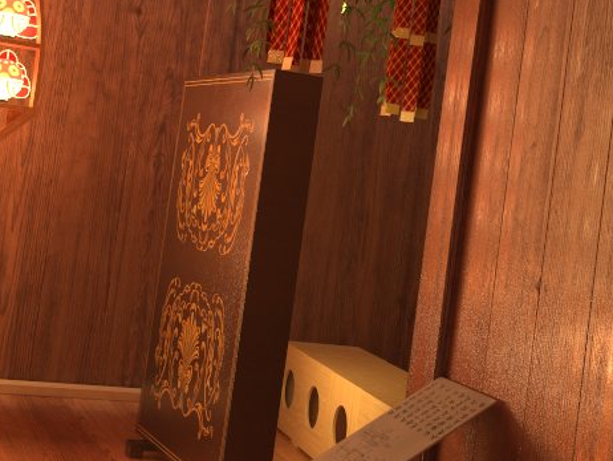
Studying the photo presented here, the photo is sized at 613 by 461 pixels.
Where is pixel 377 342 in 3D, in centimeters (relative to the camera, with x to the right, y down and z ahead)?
(31, 49, 524)

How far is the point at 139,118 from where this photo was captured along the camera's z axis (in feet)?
15.7

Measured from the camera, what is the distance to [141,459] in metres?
3.87

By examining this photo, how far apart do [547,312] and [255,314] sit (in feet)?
3.92

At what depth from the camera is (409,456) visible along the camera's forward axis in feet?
7.67

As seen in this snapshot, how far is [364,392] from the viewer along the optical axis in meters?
3.71

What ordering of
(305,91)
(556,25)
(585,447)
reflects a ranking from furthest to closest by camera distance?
(305,91)
(556,25)
(585,447)

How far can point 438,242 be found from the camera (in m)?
2.66

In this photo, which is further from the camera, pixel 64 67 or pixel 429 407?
pixel 64 67

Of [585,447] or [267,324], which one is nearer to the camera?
[585,447]

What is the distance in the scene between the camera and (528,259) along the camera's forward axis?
2.34m

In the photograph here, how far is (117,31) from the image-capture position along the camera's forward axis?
15.5 ft

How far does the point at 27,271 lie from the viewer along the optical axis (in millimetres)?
4693

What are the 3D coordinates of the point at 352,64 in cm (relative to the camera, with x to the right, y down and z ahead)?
(20, -73, 510)

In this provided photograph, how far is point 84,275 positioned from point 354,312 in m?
1.20

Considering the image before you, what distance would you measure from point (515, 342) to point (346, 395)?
5.14 feet

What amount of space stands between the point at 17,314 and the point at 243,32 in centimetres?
147

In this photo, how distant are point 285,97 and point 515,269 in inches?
43.3

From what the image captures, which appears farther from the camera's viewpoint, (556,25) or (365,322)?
(365,322)

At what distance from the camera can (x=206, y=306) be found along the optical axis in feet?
11.6

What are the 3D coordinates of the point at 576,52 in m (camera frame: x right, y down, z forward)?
(0.52, -0.34, 2.25)

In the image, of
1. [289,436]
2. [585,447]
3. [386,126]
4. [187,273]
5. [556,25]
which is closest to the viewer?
[585,447]

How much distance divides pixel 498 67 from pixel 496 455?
82 cm
